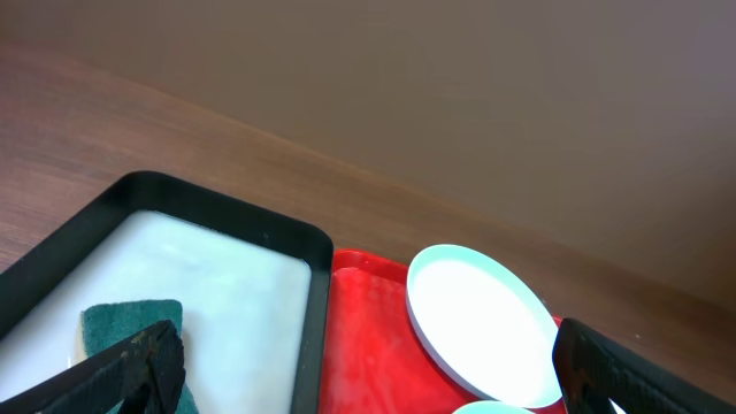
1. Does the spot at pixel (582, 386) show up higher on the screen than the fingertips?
No.
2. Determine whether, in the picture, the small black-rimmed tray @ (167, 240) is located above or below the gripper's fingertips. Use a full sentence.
In the picture, the small black-rimmed tray @ (167, 240) is above the gripper's fingertips.
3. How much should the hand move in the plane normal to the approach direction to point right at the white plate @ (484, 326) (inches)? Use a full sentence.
To center the white plate @ (484, 326) on the tool axis, the gripper moves 4.9 in right and 8.6 in down.
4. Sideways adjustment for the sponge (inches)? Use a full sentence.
The TCP must translate sideways to align with the sponge, by 5.9 in left.
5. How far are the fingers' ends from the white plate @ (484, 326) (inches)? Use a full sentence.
Distance from the claw tips to the white plate @ (484, 326) is estimated at 13.5 in.
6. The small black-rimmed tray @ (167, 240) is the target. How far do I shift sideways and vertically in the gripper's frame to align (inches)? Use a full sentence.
To center the small black-rimmed tray @ (167, 240) on the tool axis, the gripper moves 6.9 in left and 3.7 in down.
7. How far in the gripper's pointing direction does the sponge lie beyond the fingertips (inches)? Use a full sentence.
The forward offset of the sponge from the gripper's fingertips along the gripper's axis is 3.7 in.
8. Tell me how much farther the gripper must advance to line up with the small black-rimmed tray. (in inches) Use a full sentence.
The approach-axis offset between the TCP and the small black-rimmed tray is 8.0 in.
